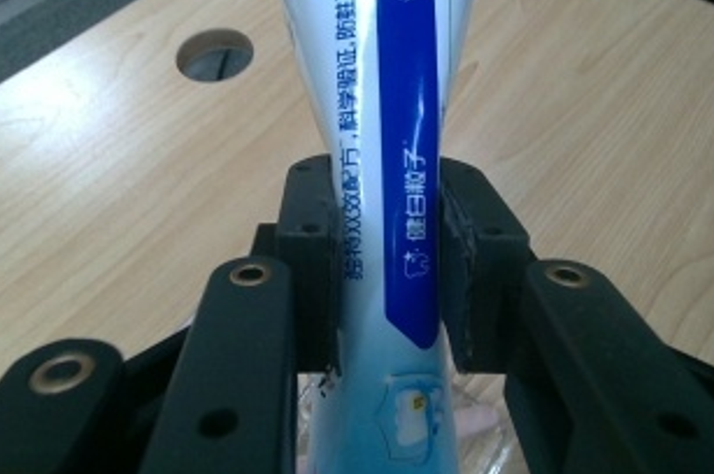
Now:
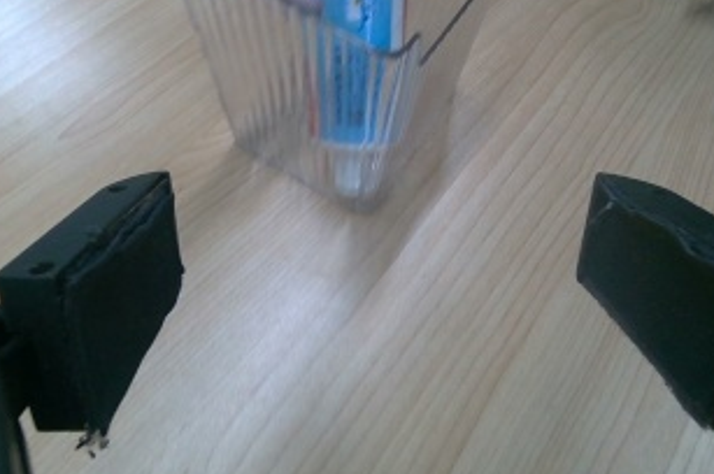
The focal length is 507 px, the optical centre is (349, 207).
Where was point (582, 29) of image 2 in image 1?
[690, 321]
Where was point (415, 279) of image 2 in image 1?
out of view
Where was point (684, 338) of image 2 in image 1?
on the gripper
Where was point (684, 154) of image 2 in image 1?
out of view
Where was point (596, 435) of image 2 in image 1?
out of view
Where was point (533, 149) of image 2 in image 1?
out of view
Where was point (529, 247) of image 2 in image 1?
out of view
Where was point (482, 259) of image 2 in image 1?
out of view
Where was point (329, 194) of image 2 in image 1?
out of view
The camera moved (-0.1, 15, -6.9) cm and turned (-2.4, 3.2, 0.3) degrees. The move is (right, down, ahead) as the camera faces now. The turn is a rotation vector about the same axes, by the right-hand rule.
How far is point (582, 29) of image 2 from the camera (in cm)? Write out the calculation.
Same point in image 1: (690, 321)
Lens distortion: small
With the camera's turn undone = (690, 321) rotated by (2.4, -3.2, -0.3) degrees = (648, 294)
Parallax in y = 294 − 29 = 265 px
Pixels from centre = 294 − 207 = 87 px
Depth = (focal length × move down − pixels from centre × move ahead) / parallax = (507 × 15 − 87 × (-6.9)) / 265 = (7605 − (-600.3)) / 265 = 8205.3 / 265 = 31.0 cm
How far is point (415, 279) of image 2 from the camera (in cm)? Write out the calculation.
Same point in image 1: out of view, so can't triangulate
Estimated depth ≈ 22.3 cm
